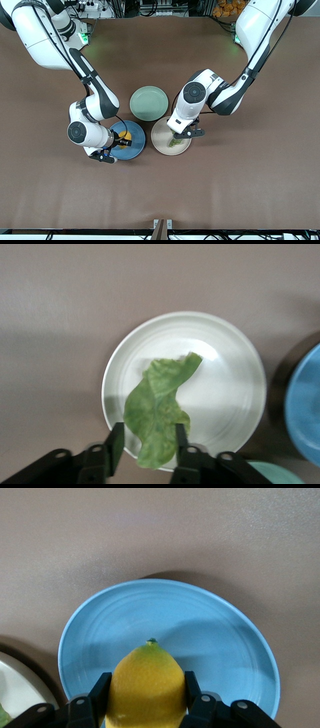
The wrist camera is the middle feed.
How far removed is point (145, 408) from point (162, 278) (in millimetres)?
158

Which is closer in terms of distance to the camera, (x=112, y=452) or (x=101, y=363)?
(x=112, y=452)

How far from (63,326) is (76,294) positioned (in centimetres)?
4.3

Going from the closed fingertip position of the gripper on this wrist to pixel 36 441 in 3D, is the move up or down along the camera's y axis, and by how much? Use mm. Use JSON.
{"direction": "down", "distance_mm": 39}

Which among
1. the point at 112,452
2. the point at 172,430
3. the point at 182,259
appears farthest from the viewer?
the point at 182,259

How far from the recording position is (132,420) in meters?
0.20

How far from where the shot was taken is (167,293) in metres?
0.24

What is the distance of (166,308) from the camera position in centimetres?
24.4

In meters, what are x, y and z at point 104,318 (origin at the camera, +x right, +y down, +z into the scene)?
(-0.071, -0.060, 0.242)

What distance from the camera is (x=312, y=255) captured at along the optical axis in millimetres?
243

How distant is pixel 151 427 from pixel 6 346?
20.9 cm

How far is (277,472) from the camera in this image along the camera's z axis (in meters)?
0.27

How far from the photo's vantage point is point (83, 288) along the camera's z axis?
0.772ft

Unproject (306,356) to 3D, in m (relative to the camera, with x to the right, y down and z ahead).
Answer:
(0.182, -0.012, 0.241)

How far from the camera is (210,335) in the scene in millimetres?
235

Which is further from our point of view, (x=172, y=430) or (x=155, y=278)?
(x=155, y=278)

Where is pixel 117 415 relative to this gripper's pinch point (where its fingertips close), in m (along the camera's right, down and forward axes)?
(-0.045, -0.001, 0.077)

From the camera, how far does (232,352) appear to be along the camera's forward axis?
0.786 feet

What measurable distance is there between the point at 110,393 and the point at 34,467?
13.5 centimetres

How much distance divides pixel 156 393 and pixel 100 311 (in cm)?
12.5

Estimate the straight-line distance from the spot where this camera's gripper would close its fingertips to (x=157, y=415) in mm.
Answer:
32

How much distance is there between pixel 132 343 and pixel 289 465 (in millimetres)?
292

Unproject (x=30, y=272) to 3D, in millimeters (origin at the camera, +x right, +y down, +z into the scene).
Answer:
(-157, -112, 230)

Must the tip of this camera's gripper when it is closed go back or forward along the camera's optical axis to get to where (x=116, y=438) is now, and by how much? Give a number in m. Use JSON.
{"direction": "back", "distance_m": 0.027}

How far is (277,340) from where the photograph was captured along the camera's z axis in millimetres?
257

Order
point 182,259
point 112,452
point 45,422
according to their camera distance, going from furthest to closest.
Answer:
point 45,422
point 182,259
point 112,452
